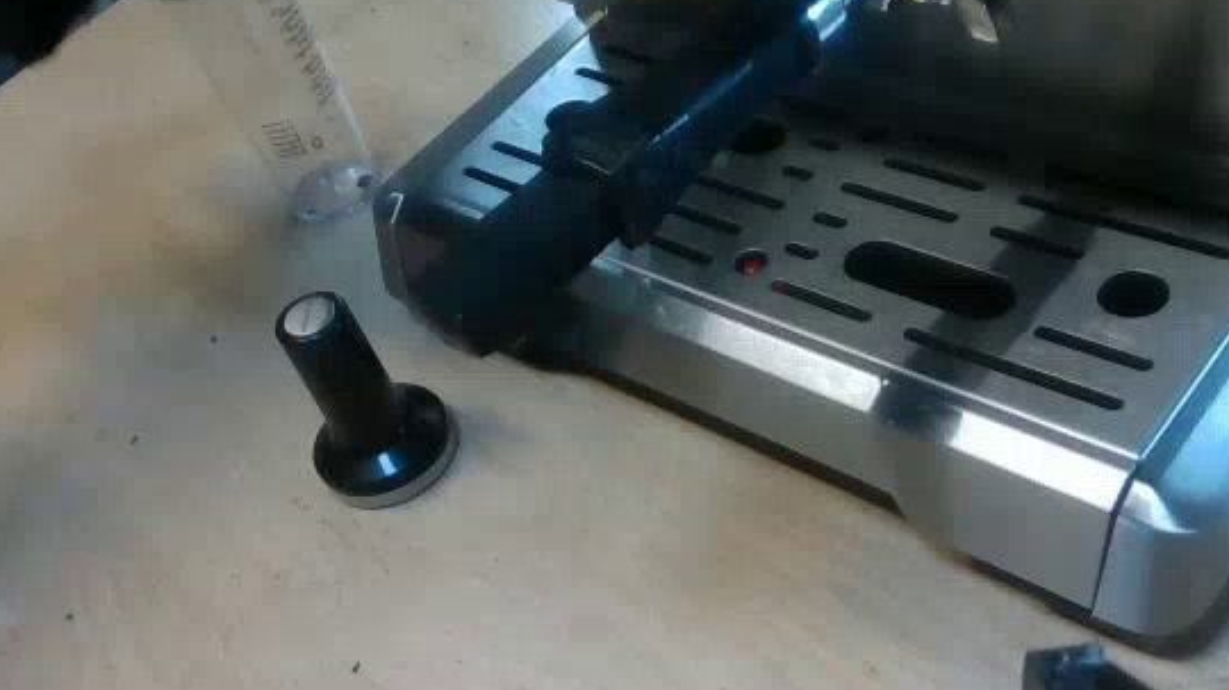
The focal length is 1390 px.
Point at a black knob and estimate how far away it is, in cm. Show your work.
Position in the image: (360, 431)
Endpoints: (276, 330), (428, 488)
Apparent size = sqrt((428 - 276)^2 + (488 - 330)^2) = 219 px
Actual size: about 7.5 cm
Distance = focal length * actual size / apparent size = 1390 * 7.5 / 219 = 47.6 cm
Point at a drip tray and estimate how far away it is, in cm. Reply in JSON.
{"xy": [941, 417], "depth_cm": 38.4}
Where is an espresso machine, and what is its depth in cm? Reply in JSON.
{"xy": [1191, 33], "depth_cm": 39.5}
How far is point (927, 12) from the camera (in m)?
0.45
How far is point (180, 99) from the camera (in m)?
0.70
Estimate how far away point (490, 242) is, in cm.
30.8
